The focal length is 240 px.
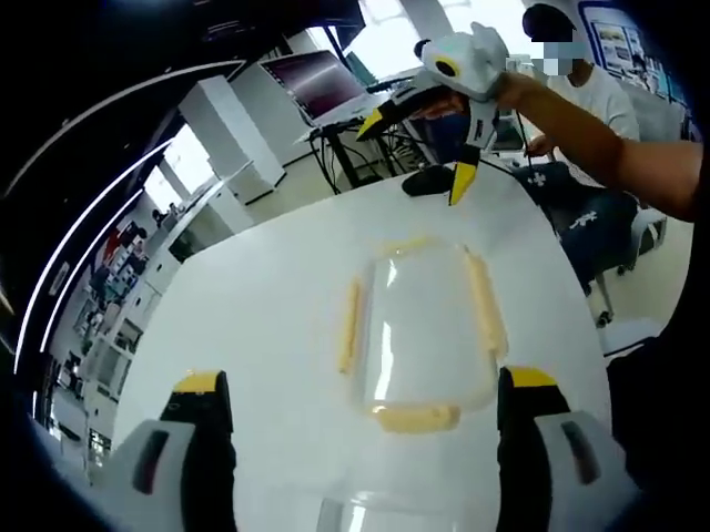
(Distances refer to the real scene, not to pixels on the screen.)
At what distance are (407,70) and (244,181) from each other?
3.333 meters

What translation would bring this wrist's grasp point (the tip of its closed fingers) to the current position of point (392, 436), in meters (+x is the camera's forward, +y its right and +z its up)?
(0.039, 0.030, -0.099)

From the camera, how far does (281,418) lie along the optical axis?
0.695 ft

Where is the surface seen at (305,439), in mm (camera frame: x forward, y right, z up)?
(186, -57, -179)

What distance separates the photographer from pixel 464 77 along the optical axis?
15.5 cm

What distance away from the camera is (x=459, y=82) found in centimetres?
16.6

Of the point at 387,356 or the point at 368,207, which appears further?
the point at 368,207

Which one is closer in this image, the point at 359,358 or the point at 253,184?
the point at 359,358

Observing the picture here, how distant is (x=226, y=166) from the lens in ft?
10.867

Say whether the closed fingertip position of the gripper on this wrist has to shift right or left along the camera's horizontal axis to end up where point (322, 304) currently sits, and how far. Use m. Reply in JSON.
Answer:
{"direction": "left", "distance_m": 0.050}

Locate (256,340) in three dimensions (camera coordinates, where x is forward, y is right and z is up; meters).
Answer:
(0.313, -0.156, -0.114)

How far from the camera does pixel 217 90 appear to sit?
2522mm

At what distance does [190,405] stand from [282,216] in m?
0.579

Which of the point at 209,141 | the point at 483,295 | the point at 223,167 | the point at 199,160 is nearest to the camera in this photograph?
the point at 483,295

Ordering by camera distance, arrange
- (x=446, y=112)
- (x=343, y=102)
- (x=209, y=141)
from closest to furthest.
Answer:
(x=446, y=112), (x=343, y=102), (x=209, y=141)

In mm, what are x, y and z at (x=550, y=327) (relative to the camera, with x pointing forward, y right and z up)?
(161, 178, -59)

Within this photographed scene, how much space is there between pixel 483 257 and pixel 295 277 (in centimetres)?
28.4

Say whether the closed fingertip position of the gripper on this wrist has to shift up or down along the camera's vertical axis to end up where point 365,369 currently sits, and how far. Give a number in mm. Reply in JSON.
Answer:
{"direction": "down", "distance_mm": 55}

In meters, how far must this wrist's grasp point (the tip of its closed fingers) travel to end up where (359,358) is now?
0.114

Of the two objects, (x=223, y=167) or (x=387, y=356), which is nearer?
(x=387, y=356)

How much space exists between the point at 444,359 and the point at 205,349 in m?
0.410

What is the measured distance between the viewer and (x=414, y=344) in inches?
8.53

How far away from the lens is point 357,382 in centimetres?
21.2

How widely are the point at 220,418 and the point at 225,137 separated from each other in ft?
13.599

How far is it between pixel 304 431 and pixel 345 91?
0.781m

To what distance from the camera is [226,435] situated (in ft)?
0.189

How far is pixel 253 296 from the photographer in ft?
1.301
